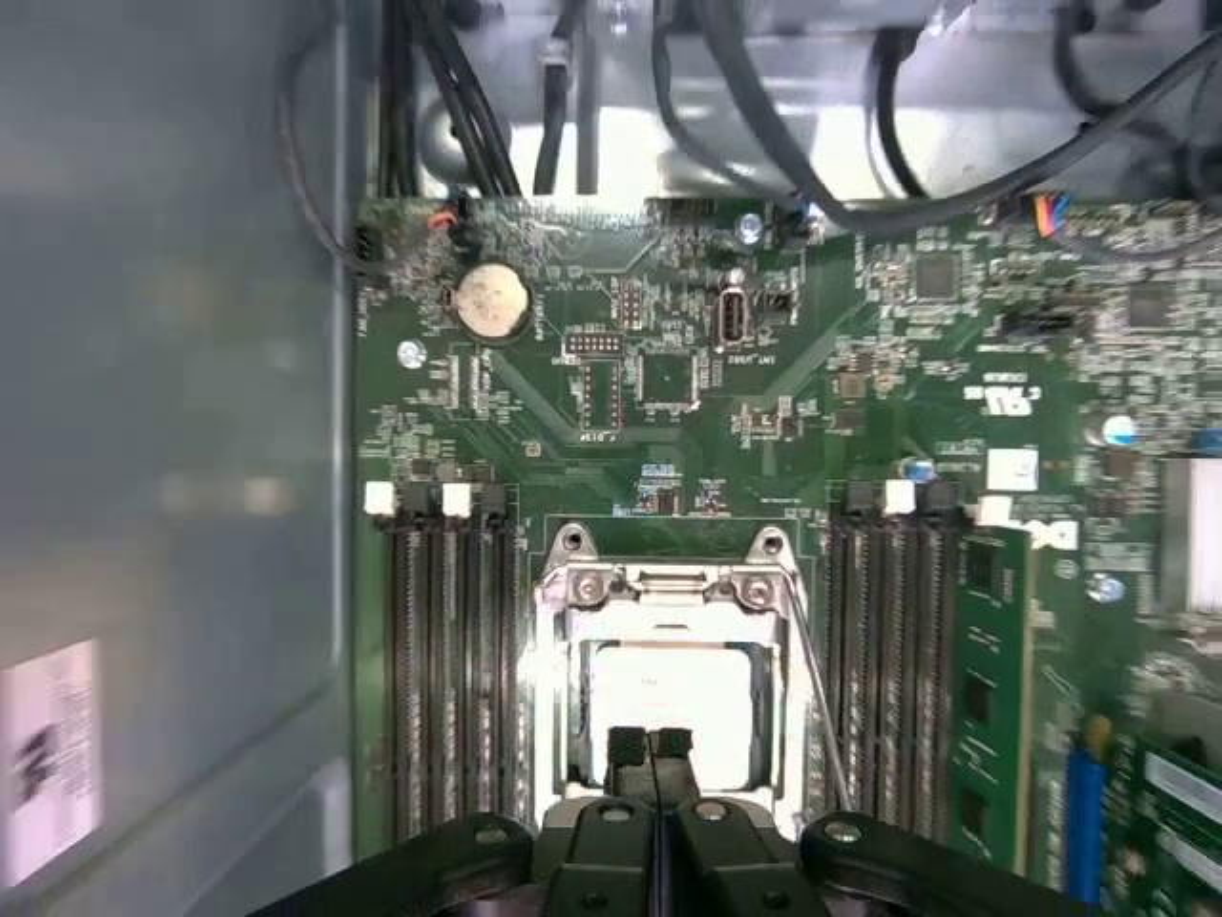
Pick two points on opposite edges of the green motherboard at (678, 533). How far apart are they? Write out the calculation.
Actual size: about 22.6 cm
Edge pixels: (356, 518), (1162, 556)
Apparent size = sqrt((1162 - 356)^2 + (556 - 518)^2) = 807 px
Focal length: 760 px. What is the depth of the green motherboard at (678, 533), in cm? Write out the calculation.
Depth = focal length * actual size / apparent size = 760 * 22.6 / 807 = 21.3 cm
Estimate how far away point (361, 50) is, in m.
0.216
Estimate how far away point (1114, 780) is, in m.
0.195
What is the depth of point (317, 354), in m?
0.196
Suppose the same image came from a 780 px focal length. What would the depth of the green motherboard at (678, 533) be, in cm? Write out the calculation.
Depth = focal length * actual size / apparent size = 780 * 22.6 / 807 = 21.8 cm
